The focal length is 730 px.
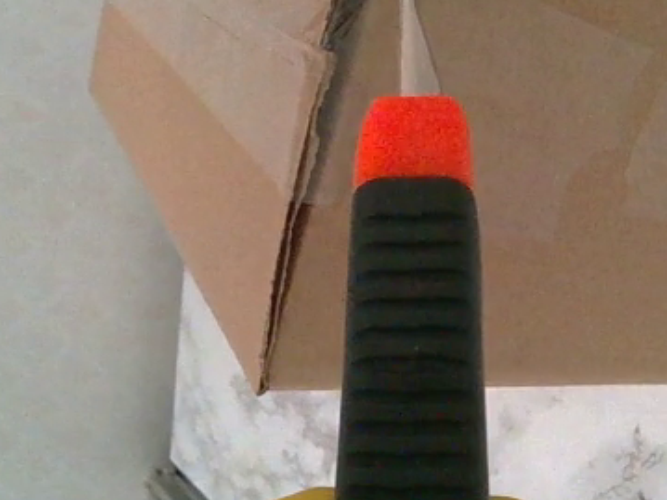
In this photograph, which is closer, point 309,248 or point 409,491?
point 409,491

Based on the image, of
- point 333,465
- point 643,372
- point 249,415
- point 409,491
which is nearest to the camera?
point 409,491

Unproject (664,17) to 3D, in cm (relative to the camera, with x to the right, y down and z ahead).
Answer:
(6.5, -4.6, 13.7)

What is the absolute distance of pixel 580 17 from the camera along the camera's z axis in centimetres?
13.0

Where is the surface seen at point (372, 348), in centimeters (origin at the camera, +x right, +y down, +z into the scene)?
(0.4, 0.9, 7.0)

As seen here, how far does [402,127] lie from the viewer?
77mm

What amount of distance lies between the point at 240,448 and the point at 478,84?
52.4 centimetres

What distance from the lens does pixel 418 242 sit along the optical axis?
0.238 feet

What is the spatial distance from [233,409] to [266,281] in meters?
0.503

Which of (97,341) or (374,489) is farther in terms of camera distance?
(97,341)

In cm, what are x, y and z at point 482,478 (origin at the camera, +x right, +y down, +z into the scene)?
(1.4, 2.1, 6.6)

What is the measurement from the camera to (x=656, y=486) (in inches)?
9.81

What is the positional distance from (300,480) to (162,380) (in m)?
0.375

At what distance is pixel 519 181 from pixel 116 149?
724 millimetres

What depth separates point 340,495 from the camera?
6.6cm

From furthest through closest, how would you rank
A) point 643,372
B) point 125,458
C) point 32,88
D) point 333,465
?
point 125,458
point 32,88
point 333,465
point 643,372

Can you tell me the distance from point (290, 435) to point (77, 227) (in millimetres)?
392

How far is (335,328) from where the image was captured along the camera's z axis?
147 millimetres

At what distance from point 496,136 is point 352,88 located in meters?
0.030

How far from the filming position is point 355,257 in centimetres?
7.4

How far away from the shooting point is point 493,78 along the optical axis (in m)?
0.128

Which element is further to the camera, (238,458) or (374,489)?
(238,458)

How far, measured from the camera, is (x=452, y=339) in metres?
0.069
